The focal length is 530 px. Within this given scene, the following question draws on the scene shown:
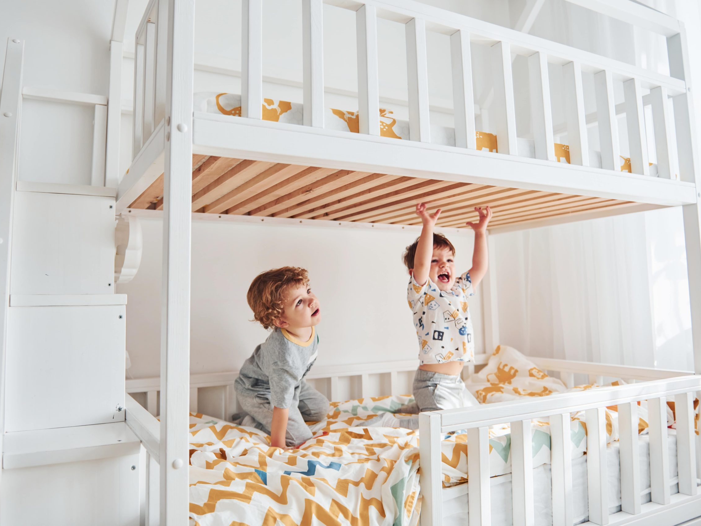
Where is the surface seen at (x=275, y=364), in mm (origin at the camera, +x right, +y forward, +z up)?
(-216, 1511, -291)

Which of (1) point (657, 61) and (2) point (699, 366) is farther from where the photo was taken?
(1) point (657, 61)

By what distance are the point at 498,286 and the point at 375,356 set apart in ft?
2.85

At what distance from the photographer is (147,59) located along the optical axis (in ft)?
4.10

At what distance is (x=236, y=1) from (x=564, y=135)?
5.21 ft

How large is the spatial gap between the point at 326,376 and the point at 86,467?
45.1 inches

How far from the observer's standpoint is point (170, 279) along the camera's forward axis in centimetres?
86

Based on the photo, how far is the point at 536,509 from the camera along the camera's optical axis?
1339 mm

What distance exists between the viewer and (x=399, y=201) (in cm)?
172

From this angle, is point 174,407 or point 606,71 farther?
point 606,71

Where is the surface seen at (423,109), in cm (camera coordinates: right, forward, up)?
(16, 115, 34)

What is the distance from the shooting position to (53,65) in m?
1.79

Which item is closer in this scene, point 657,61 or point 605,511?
point 605,511

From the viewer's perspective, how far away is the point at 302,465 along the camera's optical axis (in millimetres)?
1198

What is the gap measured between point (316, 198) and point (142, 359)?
83cm

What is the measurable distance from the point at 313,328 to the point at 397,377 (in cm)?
80

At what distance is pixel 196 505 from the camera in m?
0.98

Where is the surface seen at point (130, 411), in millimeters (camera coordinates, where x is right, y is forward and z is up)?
(-491, 1164, -332)

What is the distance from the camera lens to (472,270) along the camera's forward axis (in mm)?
1916

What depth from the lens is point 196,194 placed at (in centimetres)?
154

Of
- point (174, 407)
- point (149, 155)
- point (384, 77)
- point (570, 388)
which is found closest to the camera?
point (174, 407)

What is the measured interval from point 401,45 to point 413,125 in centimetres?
168

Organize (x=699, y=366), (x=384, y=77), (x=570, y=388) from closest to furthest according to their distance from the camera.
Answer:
(x=699, y=366)
(x=570, y=388)
(x=384, y=77)
